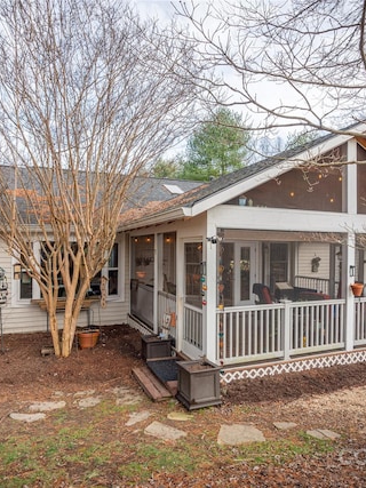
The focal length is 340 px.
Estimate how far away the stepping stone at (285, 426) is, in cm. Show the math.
Edge pixels: (274, 426), (297, 426)
Actual size ≈ 29.1 cm
Size in the image = 297 - 274 = 23 px
Depth = focal length * actual size / size in the image = 340 * 29.1 / 23 = 430.2 cm
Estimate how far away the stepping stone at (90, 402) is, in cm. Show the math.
Edge pixels: (77, 404), (100, 399)
Actual size ≈ 34.8 cm
Size in the image = sqrt((100 - 77)^2 + (404 - 399)^2) = 24 px
Depth = focal length * actual size / size in the image = 340 * 34.8 / 24 = 493.0 cm
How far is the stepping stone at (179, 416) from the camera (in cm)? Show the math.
Edge pixels: (166, 416), (192, 417)
Actual size ≈ 33.9 cm
Size in the image = sqrt((192 - 166)^2 + (417 - 416)^2) = 26 px
Depth = focal length * actual size / size in the image = 340 * 33.9 / 26 = 443.3 cm
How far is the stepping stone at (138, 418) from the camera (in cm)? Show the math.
Edge pixels: (124, 424), (151, 413)
Actual size ≈ 37.2 cm
Size in the image = sqrt((151 - 124)^2 + (424 - 413)^2) = 29 px
Depth = focal length * actual size / size in the image = 340 * 37.2 / 29 = 436.1 cm
